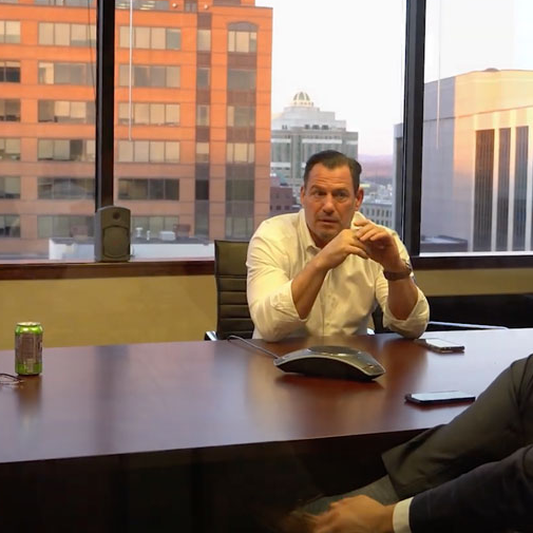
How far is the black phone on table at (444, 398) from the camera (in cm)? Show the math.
Edge pixels: (405, 400), (475, 396)
True span across the view ~ 15.2 cm
Apparent span = sqrt((475 - 405)**2 + (400 - 396)**2) = 70 px
Focal length ~ 870 px
Depth = focal length * true span / apparent span = 870 * 15.2 / 70 = 188.9 cm
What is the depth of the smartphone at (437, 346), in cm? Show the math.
Edge pixels: (416, 340), (463, 352)
True span across the view ~ 13.6 cm
Apparent span = sqrt((463 - 416)**2 + (352 - 340)**2) = 49 px
Depth = focal length * true span / apparent span = 870 * 13.6 / 49 = 241.5 cm
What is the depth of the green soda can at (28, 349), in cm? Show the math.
Edge pixels: (29, 321), (27, 376)
True span across the view ~ 13.0 cm
Apparent span = sqrt((29 - 27)**2 + (376 - 321)**2) = 55 px
Depth = focal length * true span / apparent span = 870 * 13.0 / 55 = 205.6 cm
